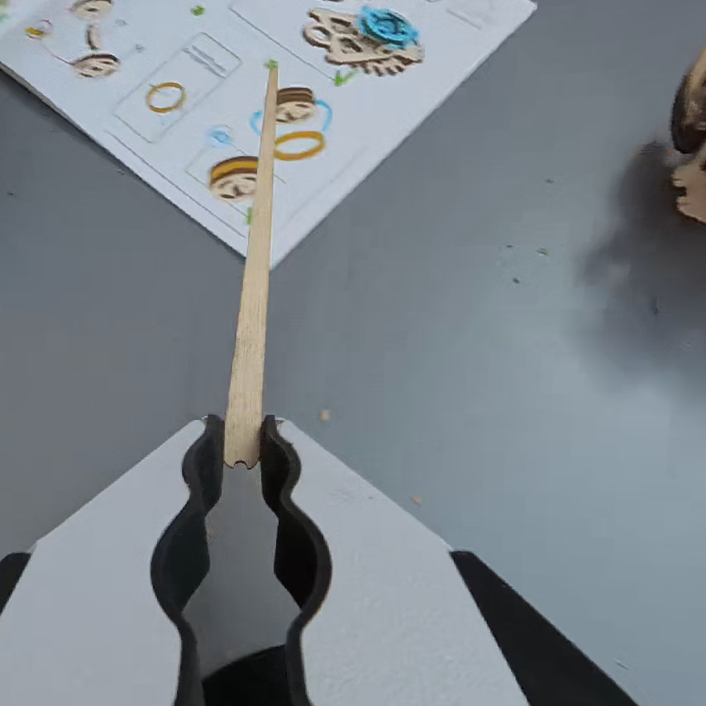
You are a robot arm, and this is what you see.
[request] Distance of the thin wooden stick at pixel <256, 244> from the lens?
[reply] Roughly 17.0 centimetres
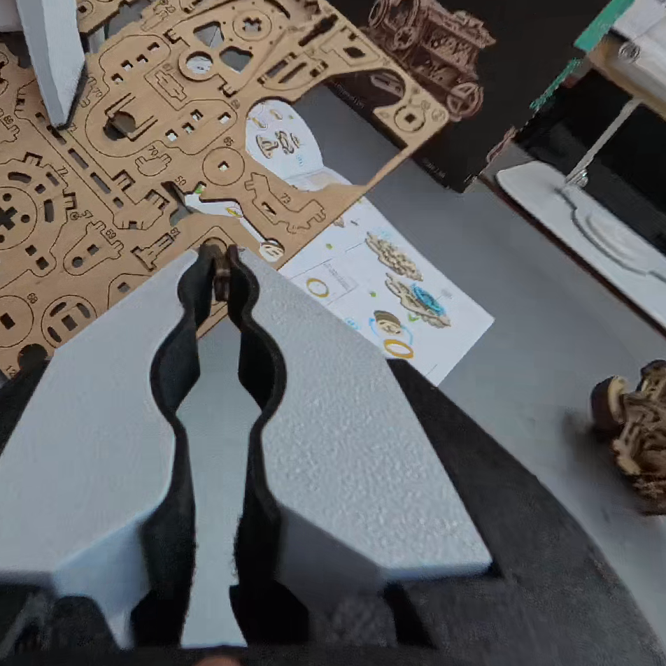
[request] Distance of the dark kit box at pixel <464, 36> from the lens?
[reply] Roughly 43.5 centimetres
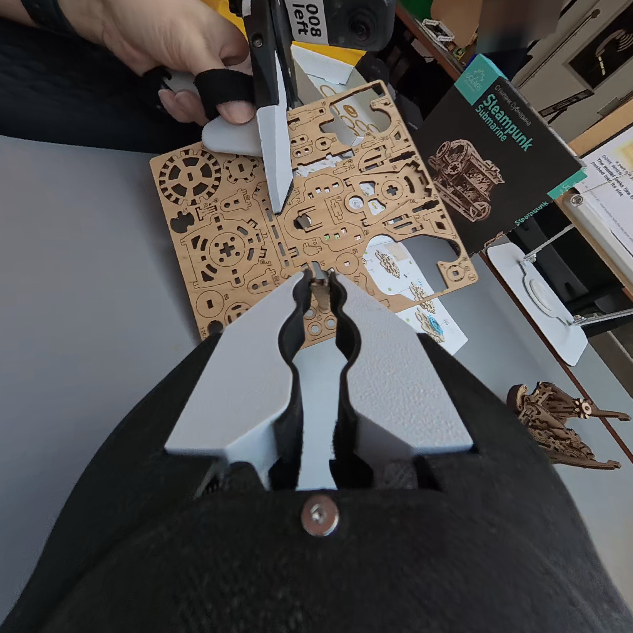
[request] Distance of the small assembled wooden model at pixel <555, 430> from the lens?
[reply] Roughly 27.7 centimetres
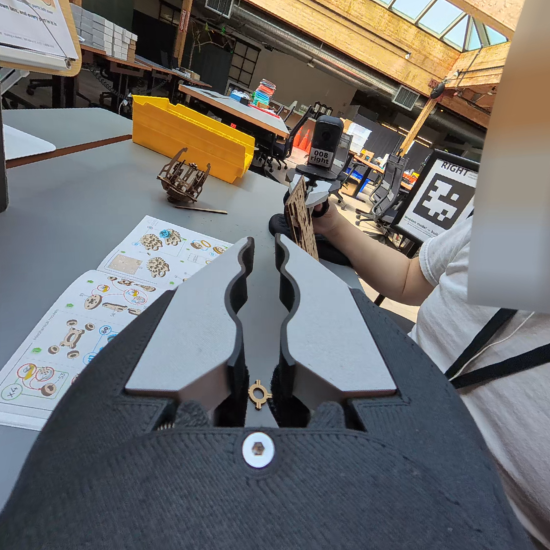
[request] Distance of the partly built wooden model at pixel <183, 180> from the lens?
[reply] Roughly 44.9 centimetres
